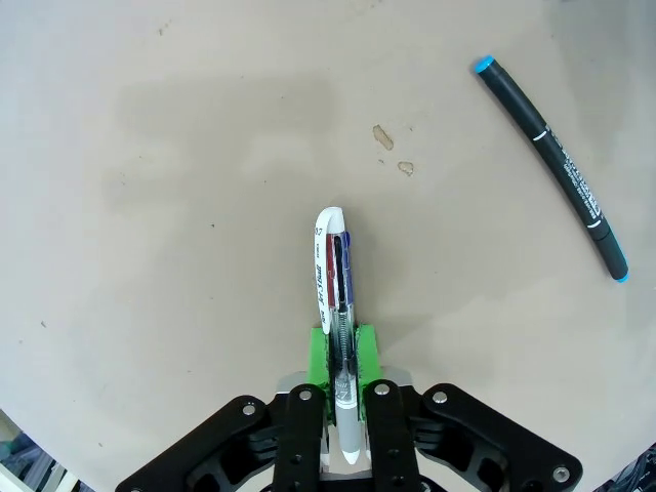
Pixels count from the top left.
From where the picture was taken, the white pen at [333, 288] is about 0.13 meters away.
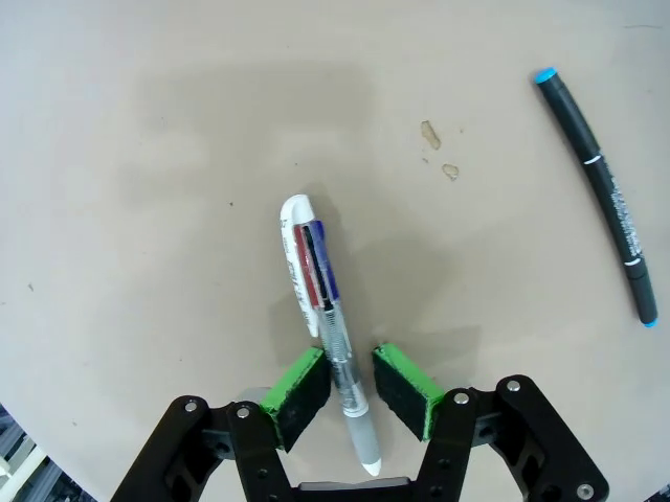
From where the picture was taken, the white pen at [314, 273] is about 0.13 meters away.
